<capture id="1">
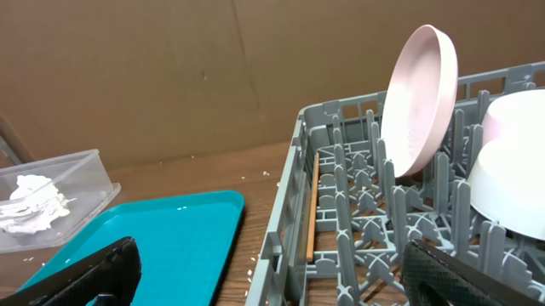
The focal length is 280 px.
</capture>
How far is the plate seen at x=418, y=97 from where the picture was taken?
approximately 36 cm
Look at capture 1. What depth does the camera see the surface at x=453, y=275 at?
approximately 7 cm
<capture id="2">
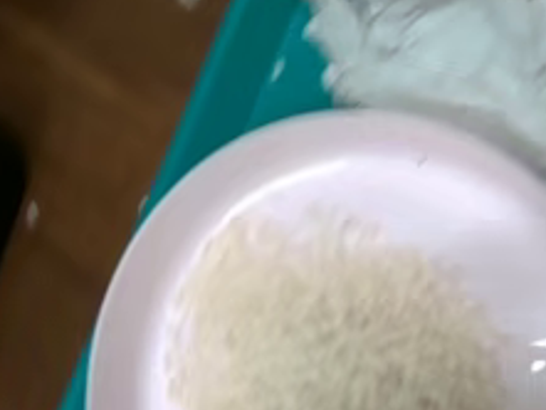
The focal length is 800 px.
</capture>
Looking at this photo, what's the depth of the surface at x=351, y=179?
approximately 25 cm
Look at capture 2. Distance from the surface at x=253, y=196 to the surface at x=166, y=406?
approximately 8 cm
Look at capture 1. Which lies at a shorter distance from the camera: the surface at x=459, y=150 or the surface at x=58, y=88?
the surface at x=459, y=150
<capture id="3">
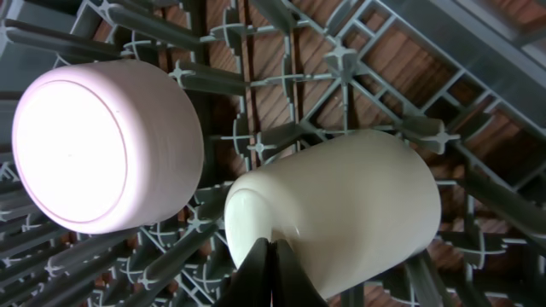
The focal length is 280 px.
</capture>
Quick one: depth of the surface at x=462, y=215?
approximately 19 cm
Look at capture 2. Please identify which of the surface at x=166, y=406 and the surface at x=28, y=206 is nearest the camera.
the surface at x=166, y=406
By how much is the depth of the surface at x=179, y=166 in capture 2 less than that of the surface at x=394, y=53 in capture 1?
25 cm
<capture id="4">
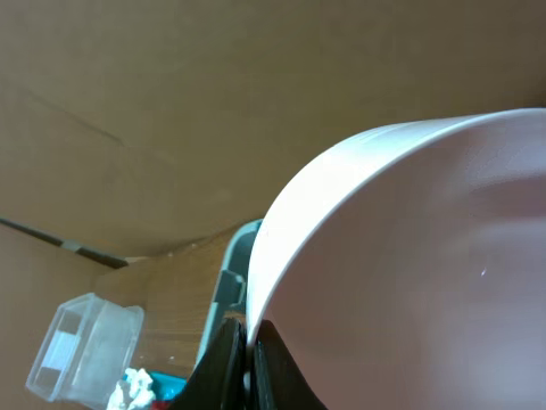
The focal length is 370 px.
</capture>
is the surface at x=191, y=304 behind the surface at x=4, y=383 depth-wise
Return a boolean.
false
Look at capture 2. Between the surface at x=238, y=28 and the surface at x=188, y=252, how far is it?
approximately 8 cm
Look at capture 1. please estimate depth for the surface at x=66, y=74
approximately 68 cm
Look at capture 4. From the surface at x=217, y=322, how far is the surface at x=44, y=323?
approximately 110 cm
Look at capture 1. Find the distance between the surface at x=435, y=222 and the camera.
approximately 31 cm
